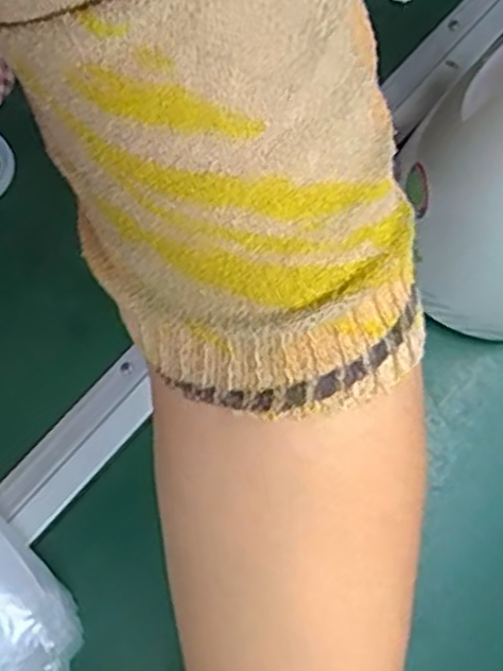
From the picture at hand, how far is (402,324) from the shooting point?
24.3 centimetres

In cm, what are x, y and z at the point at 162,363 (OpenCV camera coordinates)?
(-3.0, 0.9, 26.3)

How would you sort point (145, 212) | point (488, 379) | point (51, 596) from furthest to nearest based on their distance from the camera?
1. point (488, 379)
2. point (51, 596)
3. point (145, 212)

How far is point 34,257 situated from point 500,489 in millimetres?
351

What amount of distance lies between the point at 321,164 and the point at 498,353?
0.373 m

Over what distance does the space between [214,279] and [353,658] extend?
0.128 metres

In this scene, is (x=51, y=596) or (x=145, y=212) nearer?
(x=145, y=212)

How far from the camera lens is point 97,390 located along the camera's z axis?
519 mm

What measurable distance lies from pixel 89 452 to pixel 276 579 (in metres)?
0.286

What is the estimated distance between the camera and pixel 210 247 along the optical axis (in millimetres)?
220

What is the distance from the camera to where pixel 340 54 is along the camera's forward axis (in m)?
0.212

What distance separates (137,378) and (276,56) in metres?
0.350

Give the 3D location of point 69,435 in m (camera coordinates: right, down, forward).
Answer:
(-0.119, 0.064, 0.514)

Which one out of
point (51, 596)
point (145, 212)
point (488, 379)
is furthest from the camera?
point (488, 379)

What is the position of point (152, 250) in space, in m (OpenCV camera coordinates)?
(-0.029, -0.025, 0.228)

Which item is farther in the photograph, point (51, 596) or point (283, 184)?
point (51, 596)

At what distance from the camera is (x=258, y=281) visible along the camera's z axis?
22.5cm

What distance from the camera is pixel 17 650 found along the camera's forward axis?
0.422 metres

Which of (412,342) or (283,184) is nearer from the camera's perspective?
(283,184)

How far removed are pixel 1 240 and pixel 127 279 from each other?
0.321 meters

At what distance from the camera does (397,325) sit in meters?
0.242

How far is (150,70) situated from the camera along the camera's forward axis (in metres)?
0.189

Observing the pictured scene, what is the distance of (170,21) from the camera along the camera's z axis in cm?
18.5
